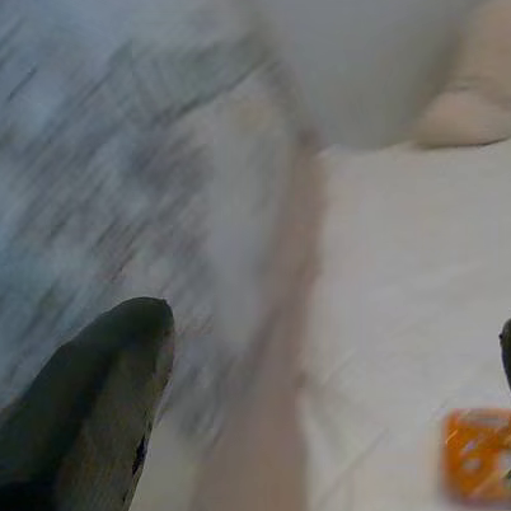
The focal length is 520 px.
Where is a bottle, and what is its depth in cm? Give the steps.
Location: (486, 459)
Edge pixels: (493, 408), (493, 505)
Size in pixels = 505 - 408 = 97 px
Physical size ≈ 6.0 cm
Distance from the camera = focal length · physical size / size in pixels = 520 · 6.0 / 97 = 32.2 cm
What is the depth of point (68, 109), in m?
0.268
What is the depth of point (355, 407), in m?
0.429
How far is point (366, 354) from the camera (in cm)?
49.5
